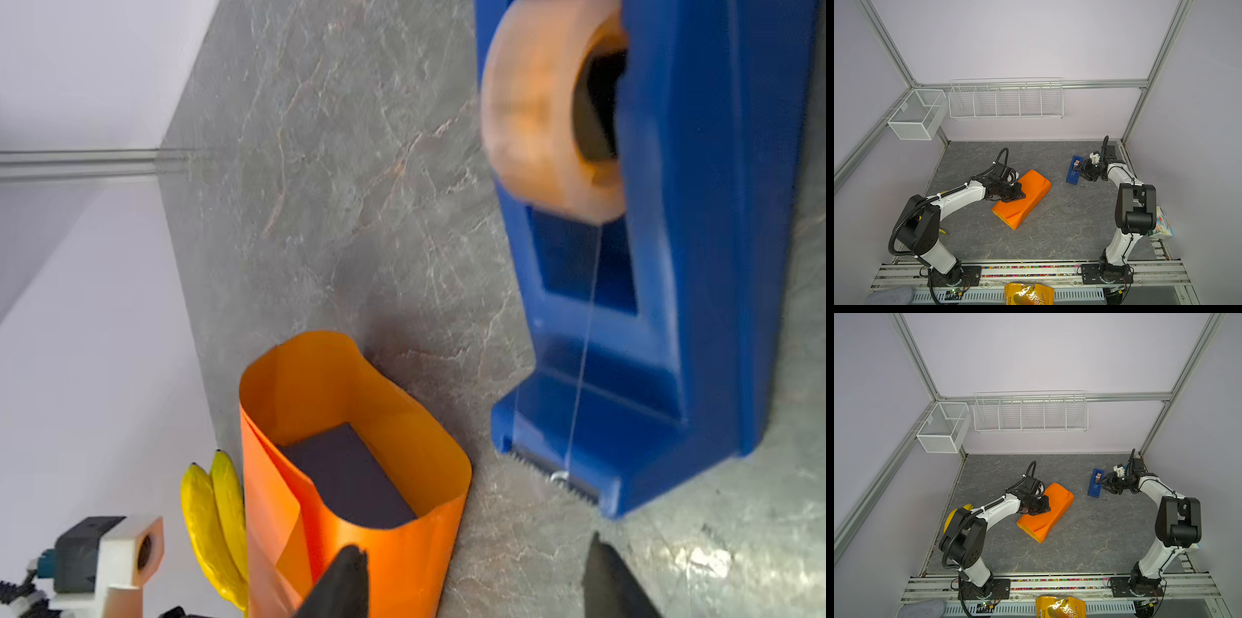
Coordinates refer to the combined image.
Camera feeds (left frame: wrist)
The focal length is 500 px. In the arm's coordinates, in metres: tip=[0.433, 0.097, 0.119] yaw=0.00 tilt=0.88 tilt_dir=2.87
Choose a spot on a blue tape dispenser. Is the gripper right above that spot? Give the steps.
Blue tape dispenser: pixel (697, 243)
Where the gripper would land: (593, 484)
Gap right in the picture ≈ 0.011 m
Gap up in the picture ≈ 0.054 m
Picture right, in the arm's axes = (cos(yaw), sin(yaw)) = (cos(0.00), sin(0.00)) = (1.000, 0.000)
Picture up, in the arm's axes = (-sin(yaw), cos(yaw)) = (0.000, 1.000)
Move = gap right × picture right + gap up × picture up = 0.011 × (1.000, 0.000) + 0.054 × (0.000, 1.000) = (0.011, 0.054) m
Target = tip + move = (0.433, 0.097) + (0.011, 0.054) = (0.444, 0.151) m
Length of the move = √(0.011² + 0.054²) = 0.055 m
Lined up (within 0.02 m)? 0.055 ≥ 0.02, so no
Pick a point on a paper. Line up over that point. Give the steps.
Paper: pixel (423, 575)
Where the gripper would land: (593, 484)
Gap right in the picture ≈ -0.127 m
Gap up in the picture ≈ -0.138 m
Picture right, in the arm's axes = (cos(yaw), sin(yaw)) = (cos(0.00), sin(0.00)) = (1.000, 0.000)
Picture up, in the arm's axes = (-sin(yaw), cos(yaw)) = (0.000, 1.000)
Move = gap right × picture right + gap up × picture up = -0.127 × (1.000, 0.000) + (-0.138) × (0.000, 1.000) = (-0.127, -0.138) m
Target = tip + move = (0.433, 0.097) + (-0.127, -0.138) = (0.306, -0.041) m
Length of the move = √((-0.127)² + (-0.138)²) = 0.188 m
Lined up already (within 0.02 m)? 0.188 ≥ 0.02, so no
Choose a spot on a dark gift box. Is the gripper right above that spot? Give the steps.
Dark gift box: pixel (351, 478)
Where the gripper would land: (593, 484)
Gap right in the picture ≈ -0.220 m
Gap up in the picture ≈ -0.134 m
Picture right, in the arm's axes = (cos(yaw), sin(yaw)) = (cos(0.00), sin(0.00)) = (1.000, 0.000)
Picture up, in the arm's axes = (-sin(yaw), cos(yaw)) = (0.000, 1.000)
Move = gap right × picture right + gap up × picture up = -0.220 × (1.000, 0.000) + (-0.134) × (0.000, 1.000) = (-0.220, -0.134) m
Target = tip + move = (0.433, 0.097) + (-0.220, -0.134) = (0.213, -0.037) m
Length of the move = √((-0.220)² + (-0.134)²) = 0.258 m
Lined up (within 0.02 m)? 0.258 ≥ 0.02, so no
